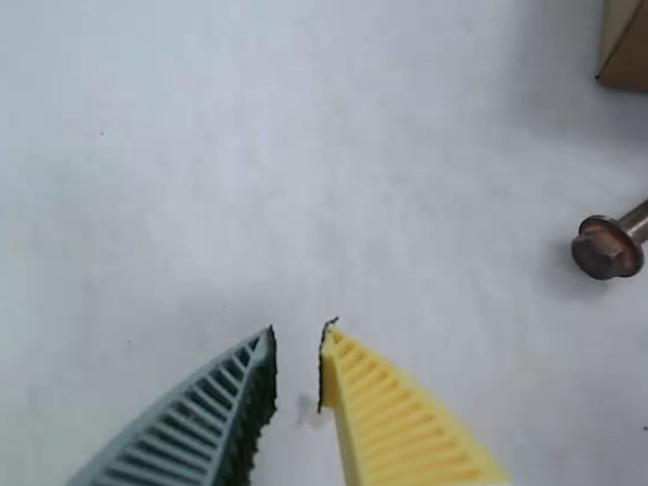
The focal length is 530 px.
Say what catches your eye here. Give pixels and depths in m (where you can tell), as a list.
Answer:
- cardboard box (643,30)
- bolt (608,244): 0.143 m

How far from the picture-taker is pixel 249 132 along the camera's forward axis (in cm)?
18.9

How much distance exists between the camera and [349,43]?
205mm

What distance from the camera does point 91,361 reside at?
16.2 cm

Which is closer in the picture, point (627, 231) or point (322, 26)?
point (627, 231)

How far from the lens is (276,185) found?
0.18 meters

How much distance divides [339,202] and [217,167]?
4.5cm

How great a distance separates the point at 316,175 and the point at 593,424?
4.39 inches

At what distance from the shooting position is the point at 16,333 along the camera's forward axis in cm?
16.8

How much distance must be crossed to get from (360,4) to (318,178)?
8.1 centimetres

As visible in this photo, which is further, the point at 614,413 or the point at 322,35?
the point at 322,35

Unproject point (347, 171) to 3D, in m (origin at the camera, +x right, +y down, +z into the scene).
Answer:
(0.008, -0.025, 0.182)

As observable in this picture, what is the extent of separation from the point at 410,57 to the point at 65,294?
0.487ft

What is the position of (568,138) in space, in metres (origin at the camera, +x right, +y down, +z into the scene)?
(0.083, -0.036, 0.183)

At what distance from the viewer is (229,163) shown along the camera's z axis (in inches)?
7.27

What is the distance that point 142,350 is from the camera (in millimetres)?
163

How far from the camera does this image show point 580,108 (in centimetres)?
18.7

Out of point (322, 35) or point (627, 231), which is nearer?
point (627, 231)
